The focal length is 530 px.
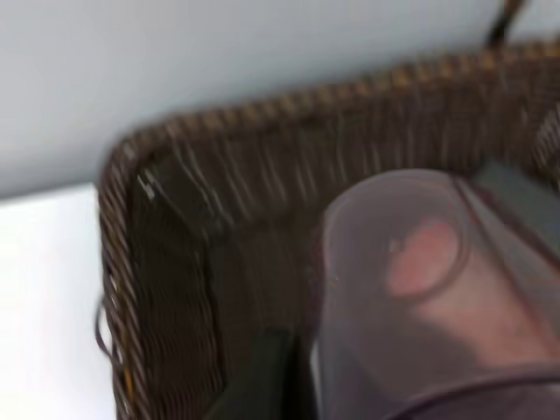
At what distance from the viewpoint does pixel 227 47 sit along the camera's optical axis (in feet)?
1.067

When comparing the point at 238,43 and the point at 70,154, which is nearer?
the point at 238,43

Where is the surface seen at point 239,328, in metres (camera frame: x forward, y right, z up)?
(0.328, -0.028, -0.071)

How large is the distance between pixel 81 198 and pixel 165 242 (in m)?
0.108

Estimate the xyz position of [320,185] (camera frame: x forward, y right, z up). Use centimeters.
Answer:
(33.2, 2.2, 1.8)

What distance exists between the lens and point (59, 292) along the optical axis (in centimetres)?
34.8

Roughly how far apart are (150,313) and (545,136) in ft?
0.820

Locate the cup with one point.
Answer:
[420,298]

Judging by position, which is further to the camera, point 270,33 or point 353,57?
point 353,57

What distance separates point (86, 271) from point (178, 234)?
3.13 inches

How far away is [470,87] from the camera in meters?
0.290

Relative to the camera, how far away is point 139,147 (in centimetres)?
26.7

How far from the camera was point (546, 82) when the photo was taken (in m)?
0.298

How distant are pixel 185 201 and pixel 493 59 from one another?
7.33 inches

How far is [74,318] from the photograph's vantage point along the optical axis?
344 mm

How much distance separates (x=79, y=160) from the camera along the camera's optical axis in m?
0.382

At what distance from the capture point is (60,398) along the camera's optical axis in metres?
0.331

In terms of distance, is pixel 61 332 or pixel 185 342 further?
pixel 61 332
